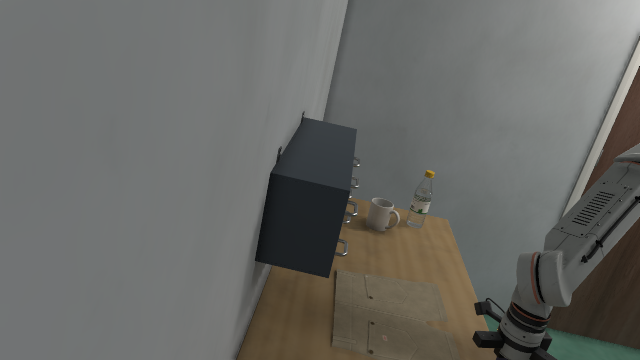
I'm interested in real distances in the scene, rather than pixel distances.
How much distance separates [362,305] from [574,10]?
1795mm

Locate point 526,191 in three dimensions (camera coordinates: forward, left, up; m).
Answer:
(2.439, -1.090, -0.061)

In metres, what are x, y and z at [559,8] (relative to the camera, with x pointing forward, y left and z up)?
(2.126, -1.102, 0.789)

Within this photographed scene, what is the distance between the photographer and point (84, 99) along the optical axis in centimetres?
19.8

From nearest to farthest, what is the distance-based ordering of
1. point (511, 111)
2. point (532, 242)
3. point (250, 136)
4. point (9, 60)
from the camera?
point (9, 60)
point (250, 136)
point (511, 111)
point (532, 242)

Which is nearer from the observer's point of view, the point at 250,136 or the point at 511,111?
the point at 250,136

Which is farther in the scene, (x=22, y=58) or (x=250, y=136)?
(x=250, y=136)

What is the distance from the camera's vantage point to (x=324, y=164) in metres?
0.945

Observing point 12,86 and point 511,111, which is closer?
point 12,86

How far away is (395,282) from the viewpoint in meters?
1.317

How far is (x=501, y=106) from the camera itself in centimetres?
230.2

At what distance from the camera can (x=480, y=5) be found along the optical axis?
215.5 centimetres

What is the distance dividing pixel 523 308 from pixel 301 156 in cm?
49.8

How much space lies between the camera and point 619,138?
2.300 meters

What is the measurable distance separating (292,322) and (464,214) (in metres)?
1.685

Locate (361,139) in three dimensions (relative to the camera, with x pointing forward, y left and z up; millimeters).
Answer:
(2432, -218, 213)

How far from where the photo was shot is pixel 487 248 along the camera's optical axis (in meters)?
2.573

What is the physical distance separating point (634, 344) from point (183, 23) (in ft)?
10.662

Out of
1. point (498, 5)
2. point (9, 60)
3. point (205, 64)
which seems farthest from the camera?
point (498, 5)

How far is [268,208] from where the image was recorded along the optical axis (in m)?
0.867

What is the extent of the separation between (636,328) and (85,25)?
3252 mm

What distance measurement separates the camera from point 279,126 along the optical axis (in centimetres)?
82.4

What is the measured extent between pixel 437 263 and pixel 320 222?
0.745 m
